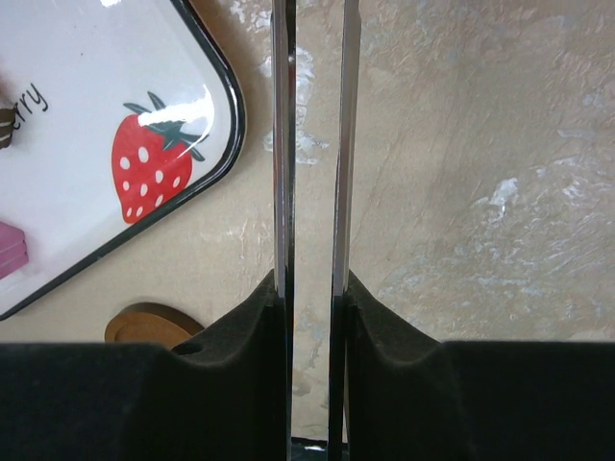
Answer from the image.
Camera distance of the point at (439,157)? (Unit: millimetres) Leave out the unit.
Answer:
188
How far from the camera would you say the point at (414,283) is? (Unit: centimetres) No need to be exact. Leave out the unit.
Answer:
22
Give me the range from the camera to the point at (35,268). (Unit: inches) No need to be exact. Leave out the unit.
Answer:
12
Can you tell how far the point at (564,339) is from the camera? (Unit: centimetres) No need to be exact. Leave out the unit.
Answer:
21
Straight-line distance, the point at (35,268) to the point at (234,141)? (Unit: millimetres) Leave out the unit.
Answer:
230
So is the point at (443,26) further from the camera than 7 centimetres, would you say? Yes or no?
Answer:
yes
